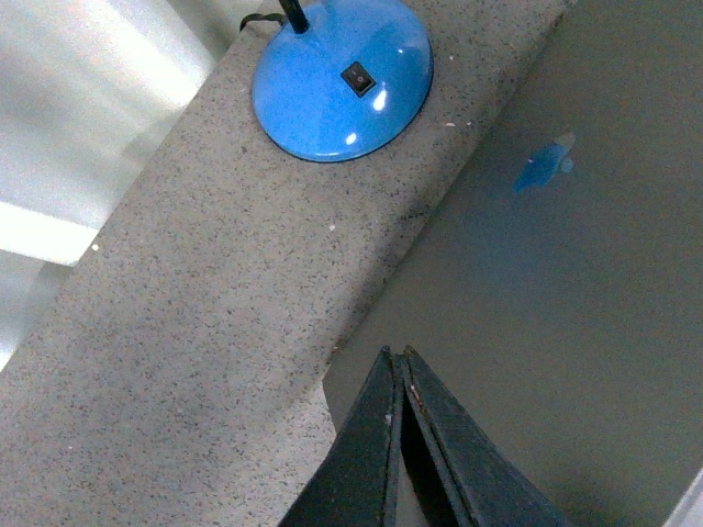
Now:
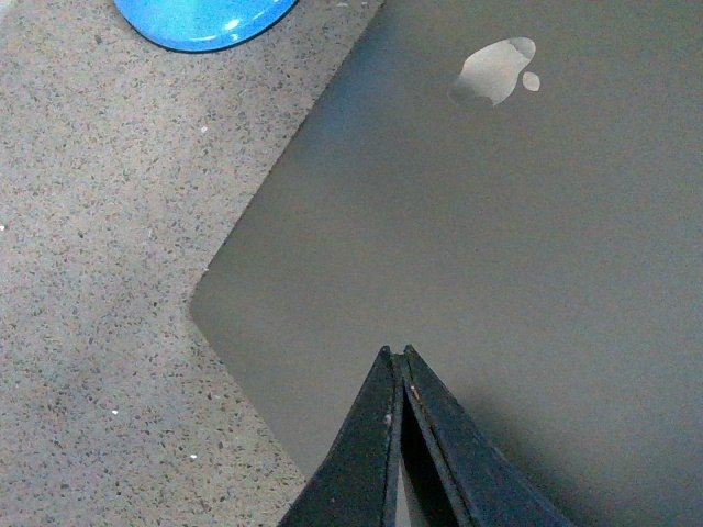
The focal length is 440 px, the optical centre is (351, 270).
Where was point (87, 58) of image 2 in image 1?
[234, 165]
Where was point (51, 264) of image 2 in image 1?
[204, 334]
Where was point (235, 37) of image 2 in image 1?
[358, 151]
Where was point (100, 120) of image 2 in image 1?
[245, 216]
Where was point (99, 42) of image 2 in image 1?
[244, 151]
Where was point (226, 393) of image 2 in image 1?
hidden
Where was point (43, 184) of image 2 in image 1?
[199, 268]
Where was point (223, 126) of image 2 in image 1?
[348, 226]
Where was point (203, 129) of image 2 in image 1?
[331, 227]
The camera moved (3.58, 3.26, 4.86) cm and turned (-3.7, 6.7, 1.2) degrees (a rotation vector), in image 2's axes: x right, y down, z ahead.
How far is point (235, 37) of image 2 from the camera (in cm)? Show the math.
In image 1: (358, 151)
Lens distortion: small
Without the rotation = (358, 151) rotated by (3.7, -6.7, -1.2) degrees = (303, 120)
Disparity in y = 120 − 37 = 83 px
Pixels from centre = 120 − 270 = -150 px
Depth = (focal length × move down − pixels from centre × move ahead) ÷ disparity = (440 × 3.26 − (-150) × 4.86) ÷ 83 = (1434.4 − (-729)) ÷ 83 = 2163.4 ÷ 83 = 26.1 cm
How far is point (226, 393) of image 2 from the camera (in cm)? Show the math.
In image 1: hidden, so can't triangulate
Depth by eye ≈ 22.5 cm
